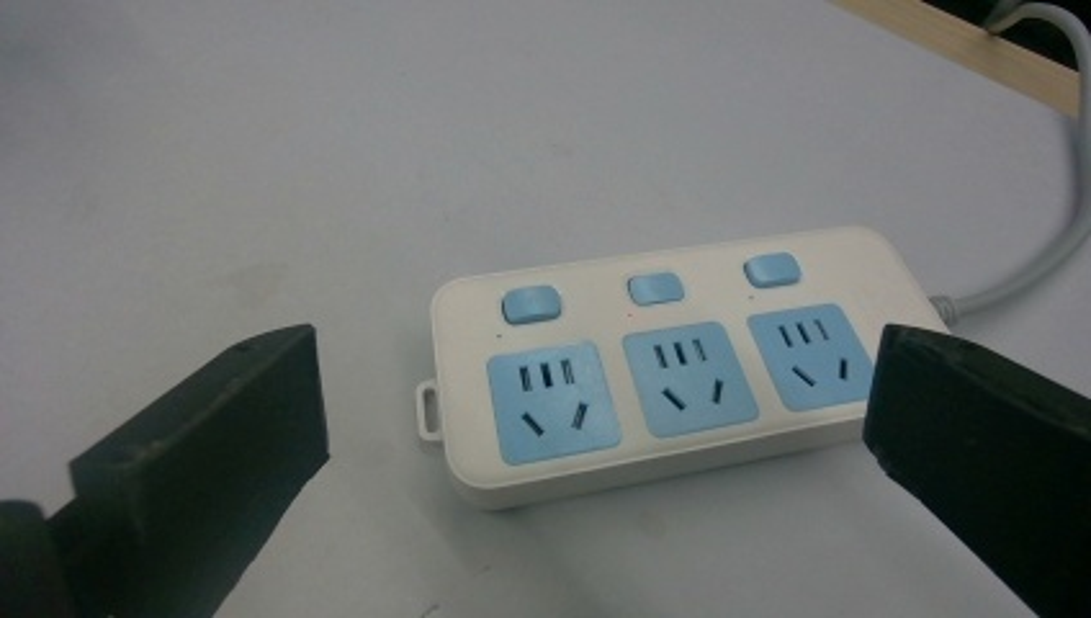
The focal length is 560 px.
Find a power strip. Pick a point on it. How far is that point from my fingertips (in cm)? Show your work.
Where the fingertips would meet: at (588, 341), depth ≈ 11.2 cm
Power strip: at (652, 366), depth ≈ 17.1 cm
Forward = object depth - fingertip depth = 17.1 - 11.2 = 5.9 cm
Right of the fingertips ≈ 2.4 cm
Down from the fingertips ≈ 1.1 cm
Straight-line distance = sqrt(forward^2 + right^2 + down^2) = sqrt(5.9^2 + 2.4^2 + 1.1^2) = 6.5 cm
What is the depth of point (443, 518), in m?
0.173
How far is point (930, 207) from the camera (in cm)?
25.2
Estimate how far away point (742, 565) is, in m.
0.168
